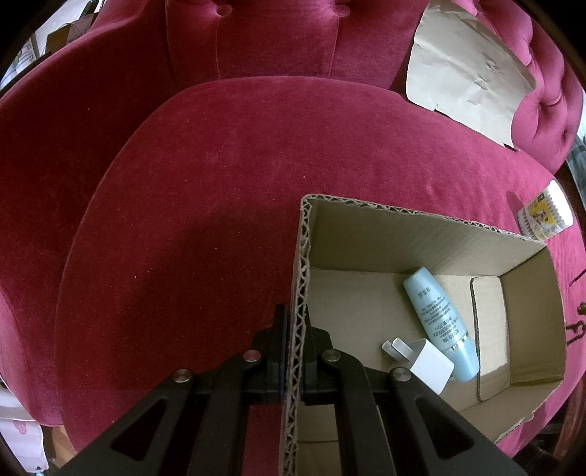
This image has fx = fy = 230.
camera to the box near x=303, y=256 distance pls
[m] Looks like 0.075 metres.
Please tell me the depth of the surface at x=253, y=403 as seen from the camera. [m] Somewhere near 0.063 metres.
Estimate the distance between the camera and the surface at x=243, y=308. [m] It's about 0.131 metres away.
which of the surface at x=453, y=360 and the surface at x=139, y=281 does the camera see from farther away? The surface at x=139, y=281 is the farther one.
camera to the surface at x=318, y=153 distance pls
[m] 0.189 metres.
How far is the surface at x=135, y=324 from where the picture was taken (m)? Somewhere near 0.121 metres.
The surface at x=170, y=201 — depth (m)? Roughly 0.162 metres from the viewpoint.
